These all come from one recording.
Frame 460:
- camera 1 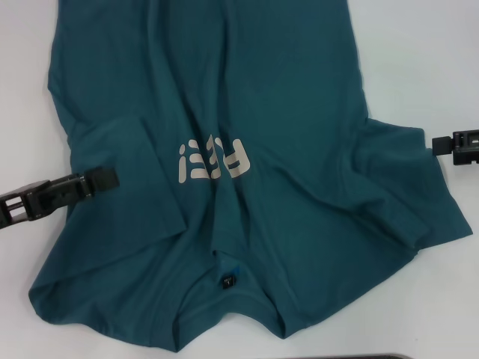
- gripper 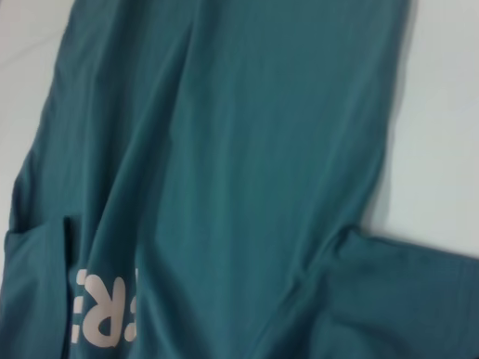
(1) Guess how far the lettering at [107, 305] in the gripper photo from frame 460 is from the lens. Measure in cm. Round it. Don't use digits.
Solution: forty centimetres
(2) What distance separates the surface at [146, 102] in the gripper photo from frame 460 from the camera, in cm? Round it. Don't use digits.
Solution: forty-eight centimetres
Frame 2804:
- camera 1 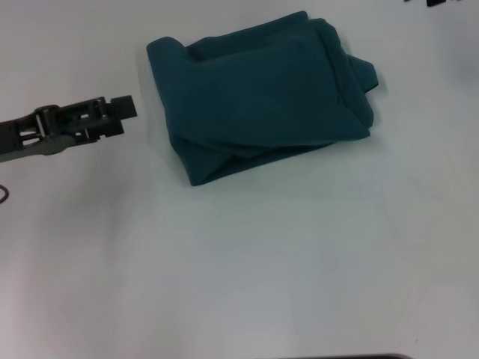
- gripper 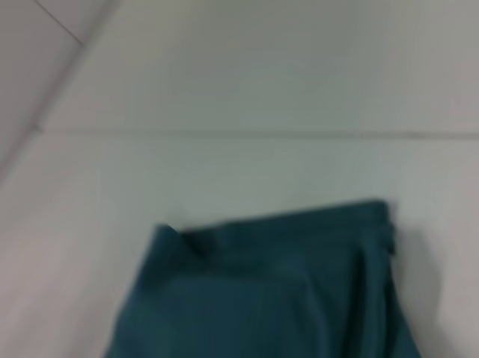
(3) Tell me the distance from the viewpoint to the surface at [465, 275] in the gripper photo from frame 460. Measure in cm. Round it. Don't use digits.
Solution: twenty-four centimetres
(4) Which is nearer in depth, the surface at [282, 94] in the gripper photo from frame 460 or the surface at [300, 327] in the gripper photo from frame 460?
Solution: the surface at [300, 327] in the gripper photo from frame 460
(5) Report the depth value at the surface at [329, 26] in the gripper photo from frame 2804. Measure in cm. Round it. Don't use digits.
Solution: fifty-eight centimetres
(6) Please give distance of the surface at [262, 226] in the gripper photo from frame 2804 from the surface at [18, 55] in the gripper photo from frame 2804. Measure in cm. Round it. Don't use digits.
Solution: sixty-six centimetres
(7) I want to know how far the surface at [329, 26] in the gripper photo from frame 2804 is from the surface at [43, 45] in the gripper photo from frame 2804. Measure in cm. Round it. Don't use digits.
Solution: fifty-nine centimetres
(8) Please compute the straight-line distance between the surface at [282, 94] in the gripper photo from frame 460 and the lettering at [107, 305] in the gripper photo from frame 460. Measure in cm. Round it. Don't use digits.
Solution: nineteen centimetres
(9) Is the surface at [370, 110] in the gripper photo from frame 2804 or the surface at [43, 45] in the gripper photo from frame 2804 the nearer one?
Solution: the surface at [370, 110] in the gripper photo from frame 2804
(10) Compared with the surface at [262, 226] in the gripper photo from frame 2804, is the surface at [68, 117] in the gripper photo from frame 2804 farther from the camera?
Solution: yes
